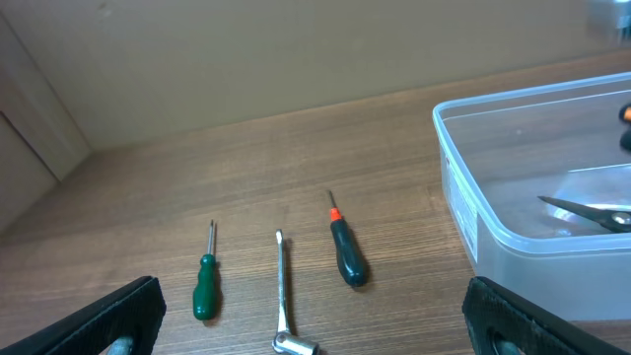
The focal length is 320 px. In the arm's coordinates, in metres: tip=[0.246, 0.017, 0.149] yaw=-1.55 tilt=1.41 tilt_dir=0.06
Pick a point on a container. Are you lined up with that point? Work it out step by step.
Container: pixel (528, 139)
Where the gripper would land, going straight down: below the picture
Gap right in the picture ≈ 0.191 m
Gap up in the picture ≈ 0.219 m
Picture right, in the arm's axes = (cos(yaw), sin(yaw)) = (cos(-1.55), sin(-1.55)) = (0.021, -1.000)
Picture up, in the arm's axes = (-sin(yaw), cos(yaw)) = (1.000, 0.021)
Move = gap right × picture right + gap up × picture up = 0.191 × (0.021, -1.000) + 0.219 × (1.000, 0.021) = (0.223, -0.186) m
New position = tip + move = (0.246, 0.017) + (0.223, -0.186) = (0.469, -0.169) m
Length of the move = √(0.223² + (-0.186)²) = 0.290 m
Lined up (within 0.02 m)? 0.290 ≥ 0.02, so no
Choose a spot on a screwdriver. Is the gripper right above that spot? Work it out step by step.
Screwdriver: pixel (351, 262)
Where the gripper would land, going straight down: below the picture
Gap right in the picture ≈ 0.003 m
Gap up in the picture ≈ 0.127 m
Picture right, in the arm's axes = (cos(yaw), sin(yaw)) = (cos(-1.55), sin(-1.55)) = (0.021, -1.000)
Picture up, in the arm's axes = (-sin(yaw), cos(yaw)) = (1.000, 0.021)
Move = gap right × picture right + gap up × picture up = 0.003 × (0.021, -1.000) + 0.127 × (1.000, 0.021) = (0.127, 0.000) m
New position = tip + move = (0.246, 0.017) + (0.127, 0.000) = (0.373, 0.017) m
Length of the move = √(0.127² + 0.000²) = 0.127 m
Lined up (within 0.02 m)? 0.127 ≥ 0.02, so no
